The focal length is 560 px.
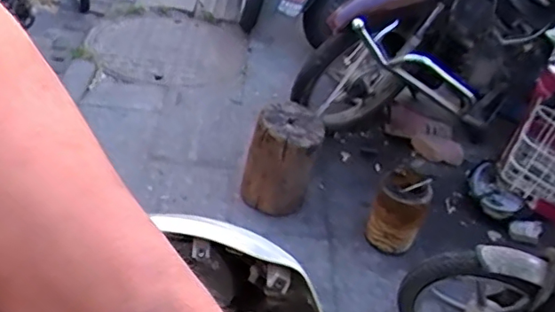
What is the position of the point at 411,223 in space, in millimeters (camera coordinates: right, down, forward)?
(391, 198, 1635)

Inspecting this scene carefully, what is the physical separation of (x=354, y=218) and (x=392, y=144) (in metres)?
0.459

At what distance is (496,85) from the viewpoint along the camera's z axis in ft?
6.989

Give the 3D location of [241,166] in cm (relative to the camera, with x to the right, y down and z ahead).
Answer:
(-12.8, 3.6, 197.9)

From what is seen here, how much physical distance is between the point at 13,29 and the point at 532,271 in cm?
118.4

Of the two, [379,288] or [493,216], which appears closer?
[379,288]

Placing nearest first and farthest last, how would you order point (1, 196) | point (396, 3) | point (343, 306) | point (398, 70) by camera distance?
point (1, 196)
point (343, 306)
point (398, 70)
point (396, 3)

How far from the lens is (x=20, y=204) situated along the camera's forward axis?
0.797 ft

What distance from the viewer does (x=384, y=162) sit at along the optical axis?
6.957 ft

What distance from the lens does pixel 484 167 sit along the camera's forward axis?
2.031m

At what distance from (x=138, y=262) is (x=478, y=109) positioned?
2345 millimetres

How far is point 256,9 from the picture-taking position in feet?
9.025

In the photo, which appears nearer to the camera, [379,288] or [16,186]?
[16,186]

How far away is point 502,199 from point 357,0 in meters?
0.926

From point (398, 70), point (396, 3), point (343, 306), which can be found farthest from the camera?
point (396, 3)

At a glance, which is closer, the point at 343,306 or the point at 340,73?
the point at 343,306

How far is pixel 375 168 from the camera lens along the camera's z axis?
6.963 feet

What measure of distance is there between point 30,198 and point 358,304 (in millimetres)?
1407

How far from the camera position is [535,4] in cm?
221.5

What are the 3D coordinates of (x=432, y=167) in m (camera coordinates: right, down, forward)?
(0.580, 0.045, 2.104)

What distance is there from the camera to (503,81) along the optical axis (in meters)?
2.076

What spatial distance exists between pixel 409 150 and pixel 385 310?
803 mm

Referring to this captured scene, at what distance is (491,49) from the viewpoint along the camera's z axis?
2004mm
